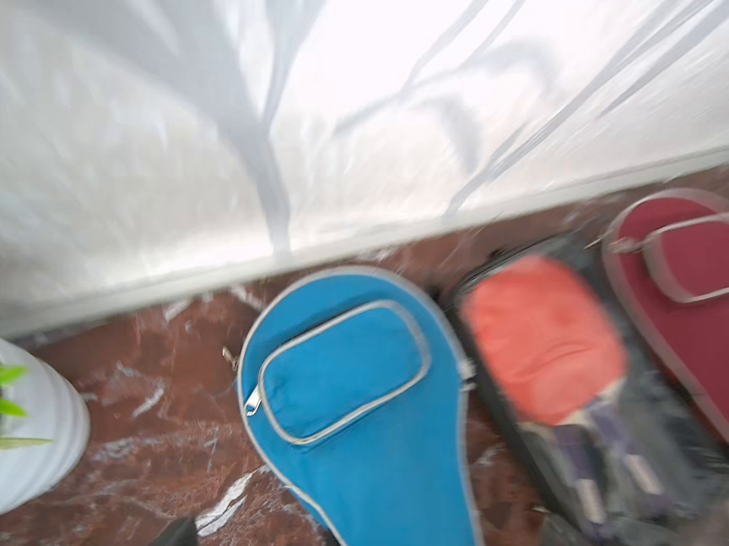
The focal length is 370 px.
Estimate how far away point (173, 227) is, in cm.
32.4
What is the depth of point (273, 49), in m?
0.21
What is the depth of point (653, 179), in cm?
47.3
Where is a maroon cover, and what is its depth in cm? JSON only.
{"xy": [703, 289], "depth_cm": 37.6}
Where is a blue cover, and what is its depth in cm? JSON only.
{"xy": [354, 355], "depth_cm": 33.2}
